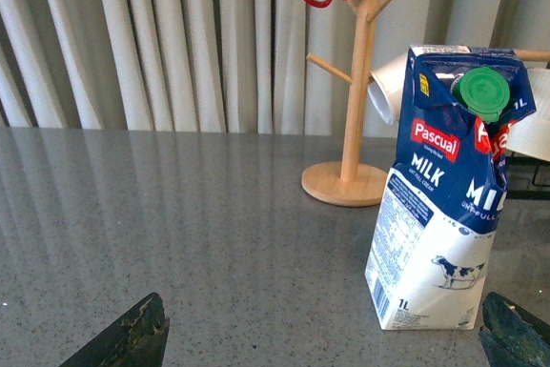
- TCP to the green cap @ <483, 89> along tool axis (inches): 5.9
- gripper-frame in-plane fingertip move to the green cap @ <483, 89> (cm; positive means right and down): 10.8, -2.5
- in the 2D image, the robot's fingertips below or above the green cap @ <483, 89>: below
